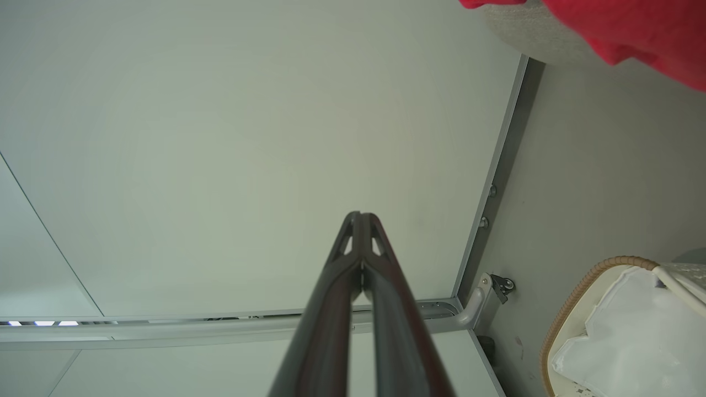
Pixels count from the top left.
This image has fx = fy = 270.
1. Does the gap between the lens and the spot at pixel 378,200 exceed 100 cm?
nope
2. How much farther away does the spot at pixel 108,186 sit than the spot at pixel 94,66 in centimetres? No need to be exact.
12 cm
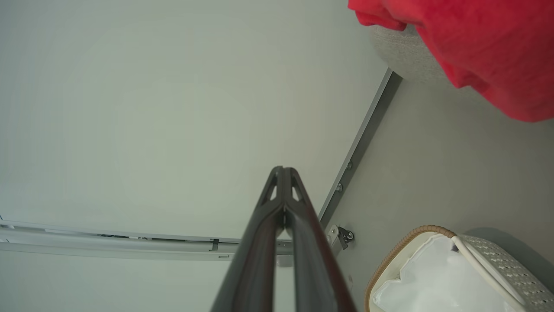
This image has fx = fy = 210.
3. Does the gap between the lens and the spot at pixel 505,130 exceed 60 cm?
nope
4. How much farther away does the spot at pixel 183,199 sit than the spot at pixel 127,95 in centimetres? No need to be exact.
20 cm
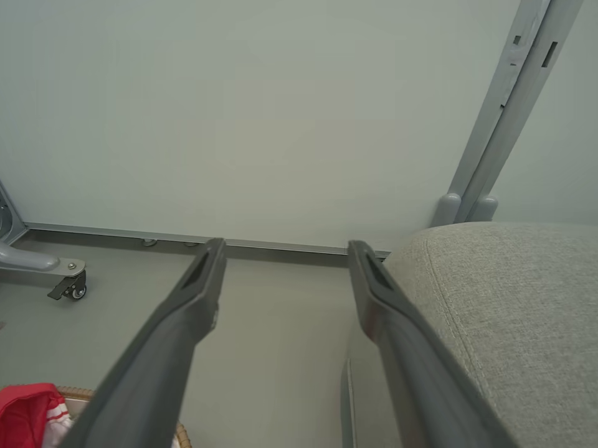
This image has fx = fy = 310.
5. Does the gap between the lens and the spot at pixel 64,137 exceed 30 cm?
yep
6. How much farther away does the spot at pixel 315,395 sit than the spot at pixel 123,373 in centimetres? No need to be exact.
44 cm
